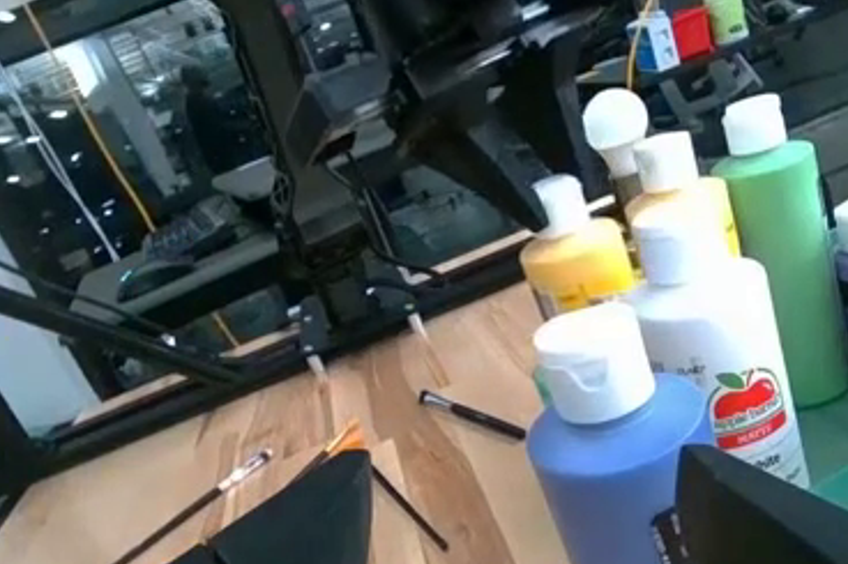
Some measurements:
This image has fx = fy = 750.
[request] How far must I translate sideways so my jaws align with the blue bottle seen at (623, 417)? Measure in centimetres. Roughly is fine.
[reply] Right: 3 cm.
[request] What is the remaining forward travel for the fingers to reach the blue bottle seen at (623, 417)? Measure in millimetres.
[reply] 78 mm.
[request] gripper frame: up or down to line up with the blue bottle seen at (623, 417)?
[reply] Down.
